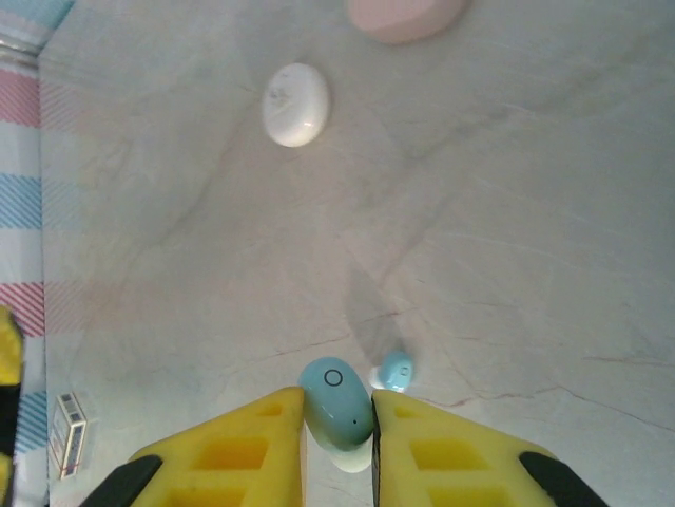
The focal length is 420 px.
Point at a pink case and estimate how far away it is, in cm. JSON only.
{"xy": [394, 21], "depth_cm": 19.5}
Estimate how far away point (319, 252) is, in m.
0.258
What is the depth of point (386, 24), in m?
0.198
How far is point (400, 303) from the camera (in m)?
0.220
